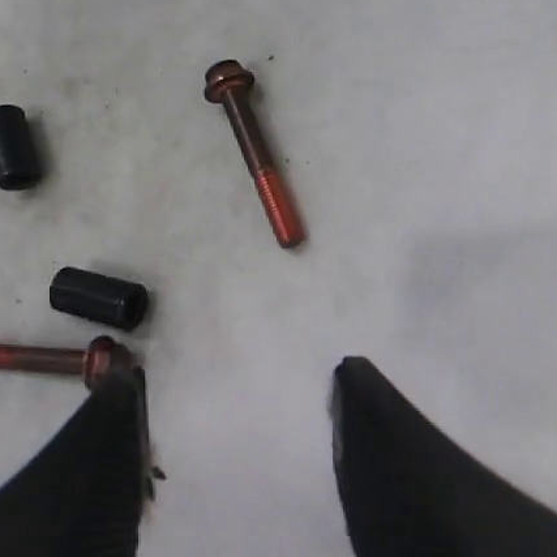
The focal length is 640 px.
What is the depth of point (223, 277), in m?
0.22
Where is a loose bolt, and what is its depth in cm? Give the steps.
Location: (253, 151)
Edges: (221, 61), (282, 247)
Size in pixels = √((282 - 221)² + (247 - 61)²) = 196 px
Physical size ≈ 7.0 cm
Depth = focal length · physical size / size in pixels = 640 · 7.0 / 196 = 22.9 cm
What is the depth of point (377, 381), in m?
0.11
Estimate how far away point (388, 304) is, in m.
0.20
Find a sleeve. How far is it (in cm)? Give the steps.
Location: (12, 146)
Edges: (2, 104), (23, 189)
Size in pixels = √((23 - 2)² + (189 - 104)²) = 88 px
Physical size ≈ 3.3 cm
Depth = focal length · physical size / size in pixels = 640 · 3.3 / 88 = 24.0 cm
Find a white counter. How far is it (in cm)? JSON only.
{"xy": [489, 89], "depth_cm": 20.1}
